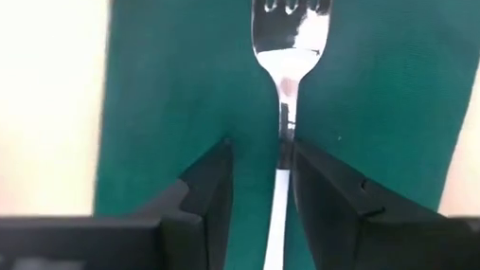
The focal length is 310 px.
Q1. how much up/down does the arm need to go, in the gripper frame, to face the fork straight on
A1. up: 4.4 centimetres

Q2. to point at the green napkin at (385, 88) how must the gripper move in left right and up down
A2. right: 4.2 centimetres, up: 2.3 centimetres

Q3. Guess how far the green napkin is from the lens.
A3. about 10.6 centimetres

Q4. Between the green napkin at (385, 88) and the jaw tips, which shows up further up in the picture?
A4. the green napkin at (385, 88)

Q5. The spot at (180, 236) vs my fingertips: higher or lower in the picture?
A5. lower

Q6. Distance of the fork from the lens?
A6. about 10.2 centimetres

